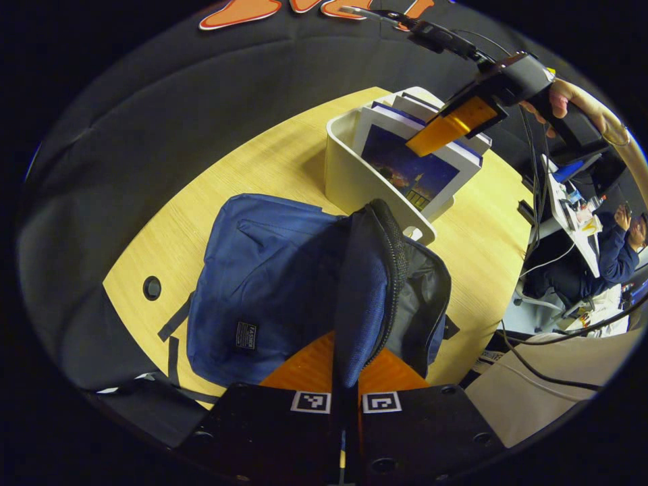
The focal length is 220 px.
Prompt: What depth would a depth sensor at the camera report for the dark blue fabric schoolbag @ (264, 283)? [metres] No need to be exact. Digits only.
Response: 0.27

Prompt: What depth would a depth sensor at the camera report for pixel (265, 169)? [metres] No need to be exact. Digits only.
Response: 0.44

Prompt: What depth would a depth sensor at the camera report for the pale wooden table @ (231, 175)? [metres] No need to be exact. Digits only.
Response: 0.43

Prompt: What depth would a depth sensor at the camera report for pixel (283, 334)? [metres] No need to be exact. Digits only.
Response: 0.24

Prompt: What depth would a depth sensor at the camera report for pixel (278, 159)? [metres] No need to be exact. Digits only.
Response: 0.45

